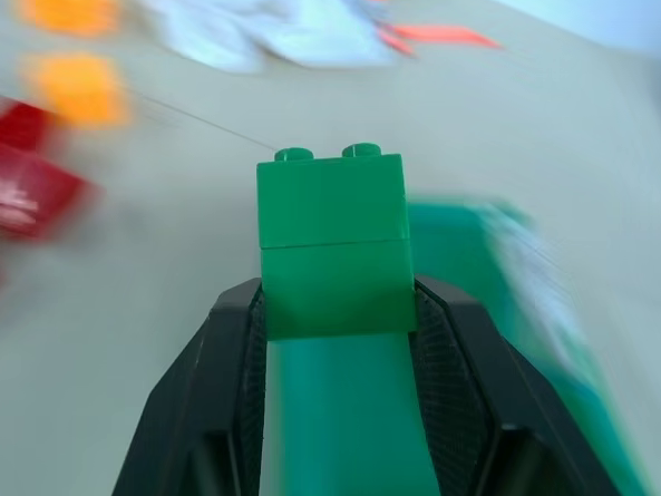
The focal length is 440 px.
<question>For my depth test, please say which of the spot at pixel x=311, y=25 and the spot at pixel x=312, y=317 is the farther object.</question>
<answer>The spot at pixel x=311, y=25</answer>
<question>For my depth test, please say which of the spot at pixel x=273, y=263 and the spot at pixel x=204, y=51 is the farther object.</question>
<answer>The spot at pixel x=204, y=51</answer>
<question>How far away does the spot at pixel x=149, y=426 sit from the point where this was shot? Report lengths in cm. No need to be exact.</question>
<answer>6 cm</answer>
<question>How far does the spot at pixel x=239, y=362 lie from the point of view of this shot? Report lengths in cm. No need to be exact.</question>
<answer>6 cm</answer>
<question>Estimate the true distance between the spot at pixel x=311, y=25 and the spot at pixel x=204, y=51. Report lengths in cm. No need to be exact.</question>
<answer>9 cm</answer>
<question>Work out how far the spot at pixel x=445, y=370 is from the camera's viewpoint. Report lengths in cm. No need to be exact.</question>
<answer>7 cm</answer>
